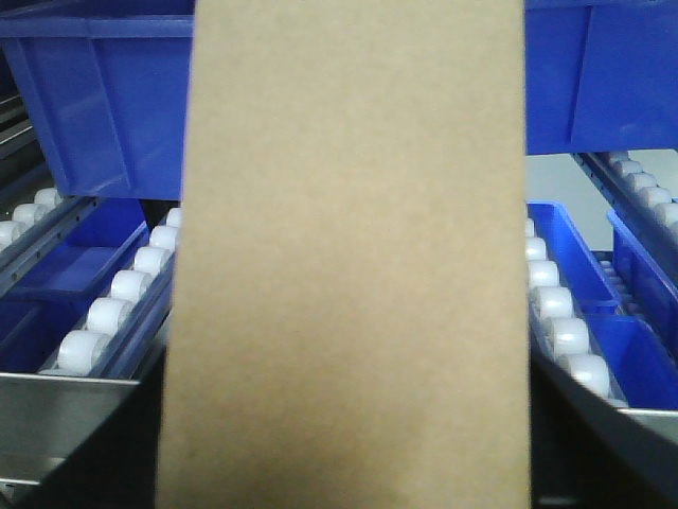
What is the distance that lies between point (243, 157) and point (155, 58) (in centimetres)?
41.6

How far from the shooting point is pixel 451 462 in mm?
75

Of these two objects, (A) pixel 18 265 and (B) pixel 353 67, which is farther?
(A) pixel 18 265

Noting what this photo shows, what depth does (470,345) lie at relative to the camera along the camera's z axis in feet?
0.25

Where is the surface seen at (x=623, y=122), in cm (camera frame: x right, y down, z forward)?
(30.7, -12.4, 57.0)

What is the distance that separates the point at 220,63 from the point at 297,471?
0.06m

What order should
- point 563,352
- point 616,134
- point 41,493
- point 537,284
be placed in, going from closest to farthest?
point 41,493 → point 563,352 → point 537,284 → point 616,134

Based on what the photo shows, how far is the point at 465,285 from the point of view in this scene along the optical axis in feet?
0.25

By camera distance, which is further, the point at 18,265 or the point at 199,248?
the point at 18,265

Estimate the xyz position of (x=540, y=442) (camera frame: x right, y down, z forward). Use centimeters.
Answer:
(3.4, 3.5, 8.9)

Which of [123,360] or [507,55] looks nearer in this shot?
[507,55]

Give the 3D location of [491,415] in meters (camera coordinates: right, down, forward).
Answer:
(0.022, 0.026, 0.076)

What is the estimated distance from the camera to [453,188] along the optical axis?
0.08 meters

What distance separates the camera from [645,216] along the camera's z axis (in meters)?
0.58

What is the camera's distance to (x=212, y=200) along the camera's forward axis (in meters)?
0.08

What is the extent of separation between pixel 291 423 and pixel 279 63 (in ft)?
0.17

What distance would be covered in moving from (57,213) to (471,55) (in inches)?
21.54

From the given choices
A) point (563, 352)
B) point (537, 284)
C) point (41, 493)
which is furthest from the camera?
point (537, 284)

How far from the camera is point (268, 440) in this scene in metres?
0.07

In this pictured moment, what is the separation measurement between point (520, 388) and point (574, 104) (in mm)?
557

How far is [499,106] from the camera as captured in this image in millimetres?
80

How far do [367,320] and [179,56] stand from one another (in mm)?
423

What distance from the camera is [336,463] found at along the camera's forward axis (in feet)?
0.24
